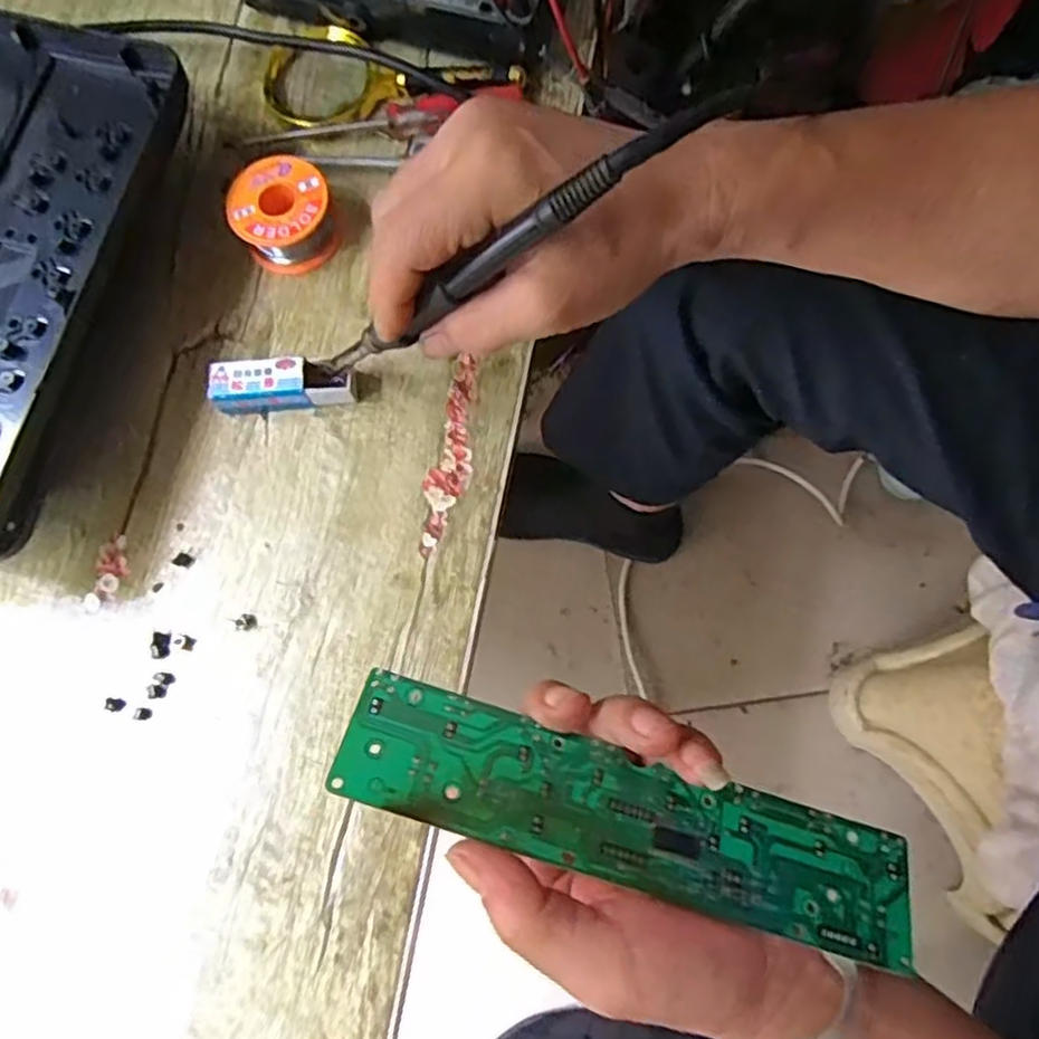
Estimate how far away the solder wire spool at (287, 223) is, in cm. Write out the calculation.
Opposite edges: (280, 155), (280, 275)
Real span ≈ 6.5 cm
Span in the image = 275 - 155 = 120 px
Focal length ≈ 760 px
Depth = focal length × real span / span in the image = 760 × 6.5 / 120 = 41.2 cm
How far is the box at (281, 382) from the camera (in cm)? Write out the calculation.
Opposite edges: (206, 392), (356, 379)
Real span ≈ 8.1 cm
Span in the image = √((356 - 206)² + (392 - 379)²) = 151 px
Depth = focal length × real span / span in the image = 760 × 8.1 / 151 = 40.8 cm
